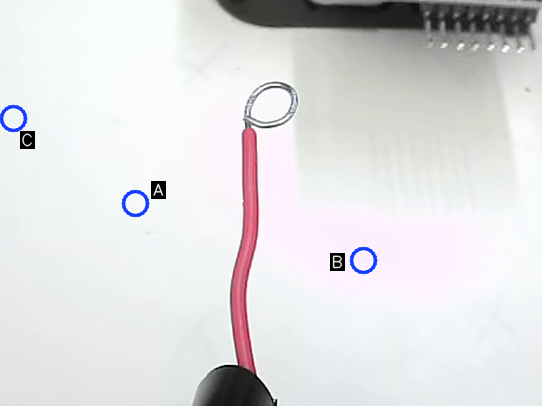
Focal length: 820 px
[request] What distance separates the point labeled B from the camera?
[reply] ~30.7 cm
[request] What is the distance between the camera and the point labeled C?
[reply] ~34.6 cm
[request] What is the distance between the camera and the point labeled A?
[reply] ~32.3 cm
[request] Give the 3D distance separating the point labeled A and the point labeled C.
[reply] ~7.7 cm
